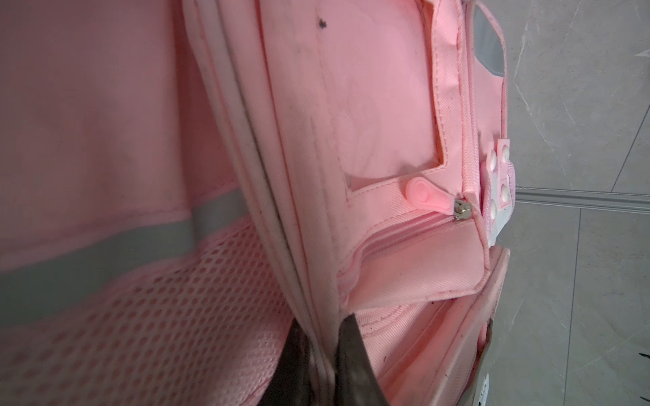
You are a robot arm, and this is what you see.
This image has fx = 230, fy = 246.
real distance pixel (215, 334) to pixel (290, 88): 0.080 metres
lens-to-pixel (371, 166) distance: 0.101 metres
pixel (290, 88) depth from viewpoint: 0.065 metres
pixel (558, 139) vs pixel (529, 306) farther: pixel (529, 306)
